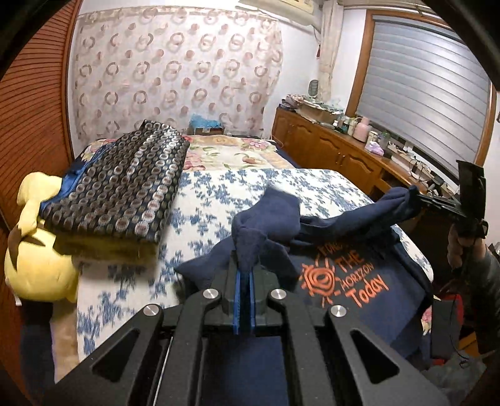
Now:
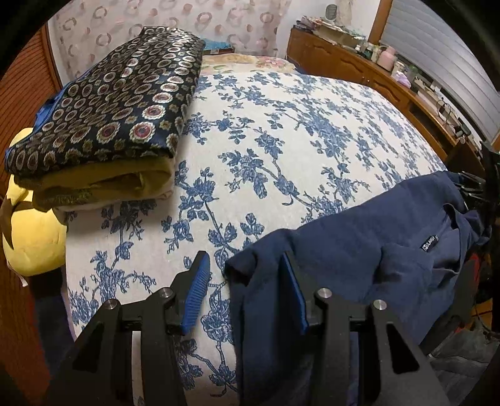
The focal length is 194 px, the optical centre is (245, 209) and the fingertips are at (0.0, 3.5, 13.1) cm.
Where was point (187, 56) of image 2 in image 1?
[173, 164]
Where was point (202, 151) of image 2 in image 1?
[177, 239]
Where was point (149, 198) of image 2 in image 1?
[141, 265]
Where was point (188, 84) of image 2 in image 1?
[170, 192]
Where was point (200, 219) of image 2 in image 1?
[172, 283]
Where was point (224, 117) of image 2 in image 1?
[196, 213]
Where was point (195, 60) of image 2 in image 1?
[177, 168]
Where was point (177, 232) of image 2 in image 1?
[157, 289]
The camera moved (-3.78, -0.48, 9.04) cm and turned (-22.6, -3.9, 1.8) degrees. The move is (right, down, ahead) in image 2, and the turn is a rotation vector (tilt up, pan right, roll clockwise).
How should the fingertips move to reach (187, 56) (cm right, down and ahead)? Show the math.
Same point in image 1: (173, 164)
Lens distortion: too large to triangulate
Depth by eye ≈ 16.1 cm
Right of the camera ≈ -6.5 cm
Down from the camera ≈ -17.5 cm
From the fingertips = (right, down, depth) - fingertips = (-6.5, -17.5, 16.1) - (0.0, 3.5, 13.1) = (-6.5, -21.0, 3.0) cm
Would closing now pinch that exact spot? no
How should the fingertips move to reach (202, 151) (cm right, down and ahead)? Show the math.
Same point in image 1: (177, 239)
Lens distortion: too large to triangulate
Depth by eye ≈ 18.0 cm
Right of the camera ≈ -4.2 cm
Down from the camera ≈ -5.6 cm
From the fingertips = (right, down, depth) - fingertips = (-4.2, -5.6, 18.0) - (0.0, 3.5, 13.1) = (-4.2, -9.1, 4.9) cm
Would closing now pinch that exact spot? no
